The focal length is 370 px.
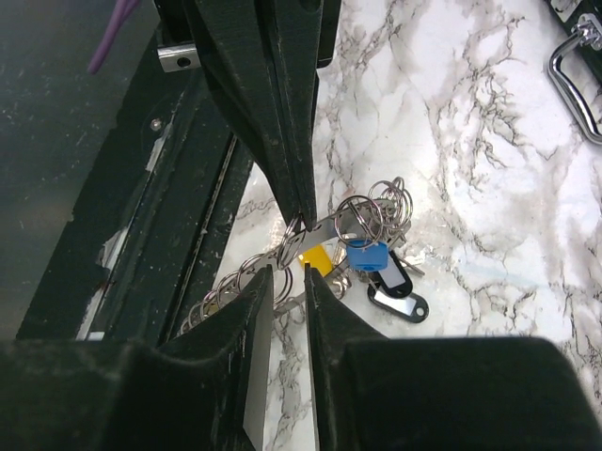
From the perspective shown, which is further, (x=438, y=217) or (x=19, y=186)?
(x=19, y=186)

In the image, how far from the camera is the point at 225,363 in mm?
67

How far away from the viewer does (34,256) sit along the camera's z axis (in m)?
0.330

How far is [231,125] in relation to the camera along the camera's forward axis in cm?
16.5

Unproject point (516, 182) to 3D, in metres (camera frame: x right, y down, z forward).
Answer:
(0.179, -0.038, 0.307)

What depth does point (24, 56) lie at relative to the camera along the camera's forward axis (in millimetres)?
414

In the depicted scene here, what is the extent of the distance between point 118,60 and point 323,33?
331mm

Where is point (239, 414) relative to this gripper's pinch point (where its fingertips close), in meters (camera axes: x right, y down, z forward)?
(-0.008, 0.021, -0.070)

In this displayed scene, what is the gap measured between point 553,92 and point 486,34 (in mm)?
87

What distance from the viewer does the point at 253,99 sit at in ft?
0.399

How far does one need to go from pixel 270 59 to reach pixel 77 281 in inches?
11.36

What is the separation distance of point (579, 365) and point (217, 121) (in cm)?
35.9

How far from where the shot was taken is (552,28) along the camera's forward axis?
353 mm

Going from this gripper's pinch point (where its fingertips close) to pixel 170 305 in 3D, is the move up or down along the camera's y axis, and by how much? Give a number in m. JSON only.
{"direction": "down", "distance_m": 0.046}

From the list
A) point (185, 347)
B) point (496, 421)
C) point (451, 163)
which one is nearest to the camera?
point (496, 421)

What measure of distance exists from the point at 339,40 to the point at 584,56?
0.735 ft

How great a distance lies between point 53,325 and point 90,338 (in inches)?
1.38

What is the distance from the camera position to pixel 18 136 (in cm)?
37.7

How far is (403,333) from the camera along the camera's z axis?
0.915 feet

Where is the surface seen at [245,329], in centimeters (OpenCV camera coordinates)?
(-1.4, 2.5, 8.9)

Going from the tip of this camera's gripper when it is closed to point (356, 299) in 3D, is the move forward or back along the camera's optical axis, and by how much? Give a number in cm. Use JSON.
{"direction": "forward", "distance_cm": 14.2}

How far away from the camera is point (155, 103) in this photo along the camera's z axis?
37.1 centimetres

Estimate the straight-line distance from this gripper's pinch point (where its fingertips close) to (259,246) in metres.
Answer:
0.167

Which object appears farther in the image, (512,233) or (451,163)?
(451,163)

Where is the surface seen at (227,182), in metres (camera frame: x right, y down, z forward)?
(-0.070, -0.041, 0.338)

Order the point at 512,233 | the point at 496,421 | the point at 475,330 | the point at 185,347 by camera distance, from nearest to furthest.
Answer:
the point at 496,421
the point at 185,347
the point at 475,330
the point at 512,233

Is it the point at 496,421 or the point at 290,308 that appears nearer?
the point at 496,421
